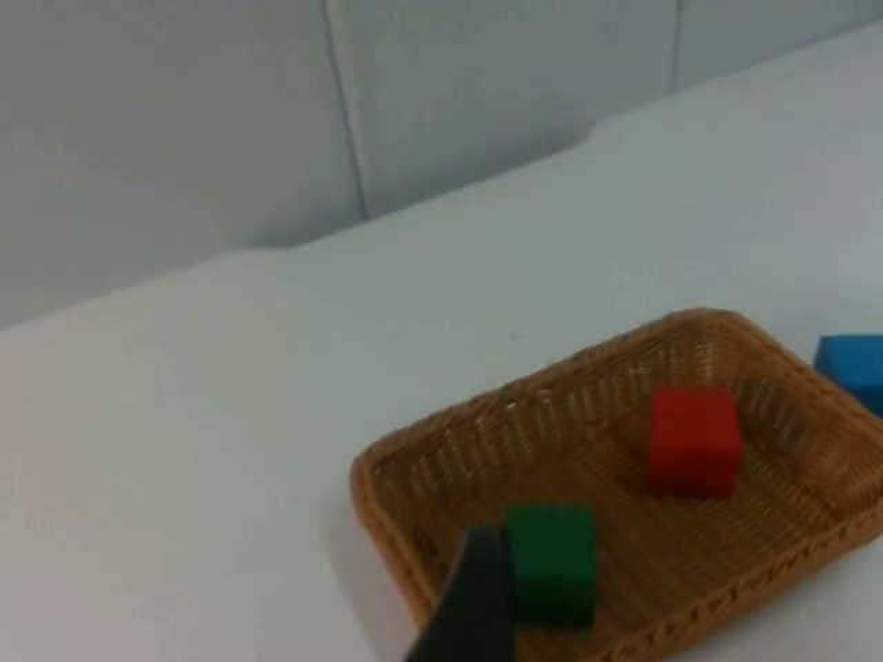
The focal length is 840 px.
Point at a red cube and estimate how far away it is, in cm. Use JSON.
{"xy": [694, 424], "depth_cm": 51.1}
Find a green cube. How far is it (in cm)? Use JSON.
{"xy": [549, 537], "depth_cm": 45.7}
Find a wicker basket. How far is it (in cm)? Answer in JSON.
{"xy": [556, 437], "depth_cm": 56.3}
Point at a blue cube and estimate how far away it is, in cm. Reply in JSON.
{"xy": [847, 359], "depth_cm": 56.2}
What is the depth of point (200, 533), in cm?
55.4
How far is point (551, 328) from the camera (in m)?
0.686
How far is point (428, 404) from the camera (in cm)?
62.8
